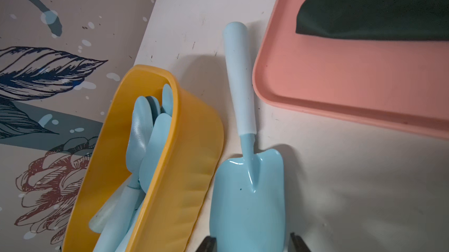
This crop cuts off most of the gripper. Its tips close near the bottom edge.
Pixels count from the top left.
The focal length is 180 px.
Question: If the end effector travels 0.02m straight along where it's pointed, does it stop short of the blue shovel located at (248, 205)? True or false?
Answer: true

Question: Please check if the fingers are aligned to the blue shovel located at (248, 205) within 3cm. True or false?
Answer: true

